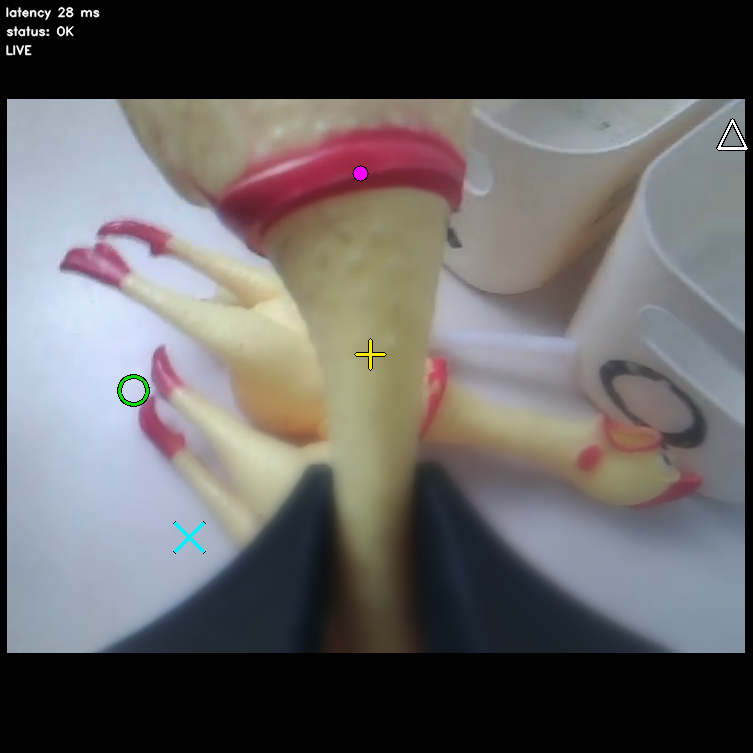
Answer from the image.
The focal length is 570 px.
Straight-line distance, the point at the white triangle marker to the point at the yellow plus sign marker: three hundred nineteen millimetres.
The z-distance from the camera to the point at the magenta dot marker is ninety-seven millimetres.
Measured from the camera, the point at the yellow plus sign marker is one hundred three millimetres away.
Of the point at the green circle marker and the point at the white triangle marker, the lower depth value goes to the point at the white triangle marker.
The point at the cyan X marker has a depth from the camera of three hundred forty-one millimetres.
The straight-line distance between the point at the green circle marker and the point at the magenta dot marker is three hundred thirty-five millimetres.
